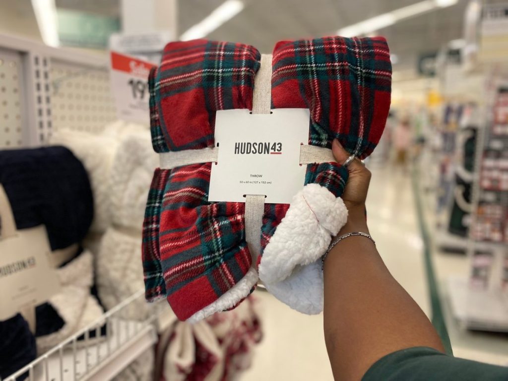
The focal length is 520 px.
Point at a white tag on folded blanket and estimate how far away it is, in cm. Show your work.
Position in the image: (259, 154)
Edge pixels: (208, 200), (308, 110)
Size in pixels = sqrt((308 - 208)^2 + (200 - 110)^2) = 135 px
Actual size ≈ 16.2 cm
Distance from the camera = focal length * actual size / size in pixels = 520 * 16.2 / 135 = 62.4 cm
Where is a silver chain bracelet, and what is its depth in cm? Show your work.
Position in the image: (340, 239)
Edge pixels: (321, 259), (365, 232)
Size in pixels = sqrt((365 - 321)^2 + (259 - 232)^2) = 52 px
Actual size ≈ 6.0 cm
Distance from the camera = focal length * actual size / size in pixels = 520 * 6.0 / 52 = 60.0 cm
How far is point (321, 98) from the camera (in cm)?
60.1
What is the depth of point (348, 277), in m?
0.563
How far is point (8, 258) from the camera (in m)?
0.796
